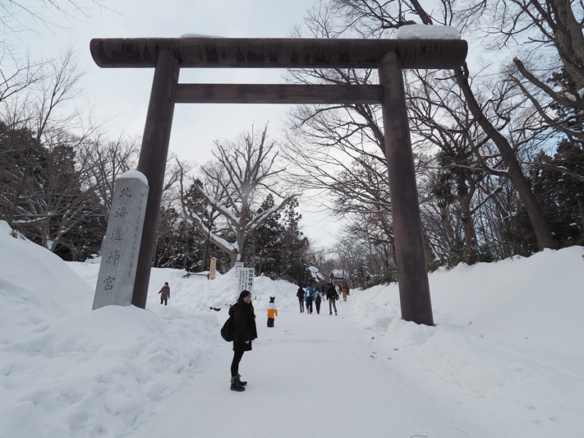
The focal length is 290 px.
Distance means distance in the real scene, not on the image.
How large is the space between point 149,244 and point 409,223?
597 centimetres

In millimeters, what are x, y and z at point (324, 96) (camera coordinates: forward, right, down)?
(7772, 833, -3208)

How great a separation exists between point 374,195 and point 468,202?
3.85 m

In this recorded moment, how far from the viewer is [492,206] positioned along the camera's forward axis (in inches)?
890

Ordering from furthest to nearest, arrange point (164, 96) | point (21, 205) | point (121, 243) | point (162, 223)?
1. point (162, 223)
2. point (21, 205)
3. point (164, 96)
4. point (121, 243)

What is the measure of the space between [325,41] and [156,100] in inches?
183

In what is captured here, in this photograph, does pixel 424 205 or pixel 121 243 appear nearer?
pixel 121 243

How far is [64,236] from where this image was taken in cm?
2470

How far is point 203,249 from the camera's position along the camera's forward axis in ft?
109

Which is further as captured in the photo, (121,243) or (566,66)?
(566,66)

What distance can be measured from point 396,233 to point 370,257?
36052 millimetres

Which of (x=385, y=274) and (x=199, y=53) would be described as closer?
(x=199, y=53)

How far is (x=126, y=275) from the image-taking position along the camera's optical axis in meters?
5.68

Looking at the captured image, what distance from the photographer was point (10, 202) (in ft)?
39.4

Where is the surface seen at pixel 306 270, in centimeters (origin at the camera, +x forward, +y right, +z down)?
(3336, 164, 587)

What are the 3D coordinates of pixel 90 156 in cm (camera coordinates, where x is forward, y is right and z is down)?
(1603, -1123, -347)

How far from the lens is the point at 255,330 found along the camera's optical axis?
4466 mm

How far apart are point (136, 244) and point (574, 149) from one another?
14.6 meters

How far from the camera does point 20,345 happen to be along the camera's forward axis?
12.1 ft

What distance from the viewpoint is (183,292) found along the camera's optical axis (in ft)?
58.2

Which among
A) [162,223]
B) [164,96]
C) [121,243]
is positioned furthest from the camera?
[162,223]

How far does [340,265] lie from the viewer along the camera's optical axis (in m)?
62.8

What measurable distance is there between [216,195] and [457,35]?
73.9 ft
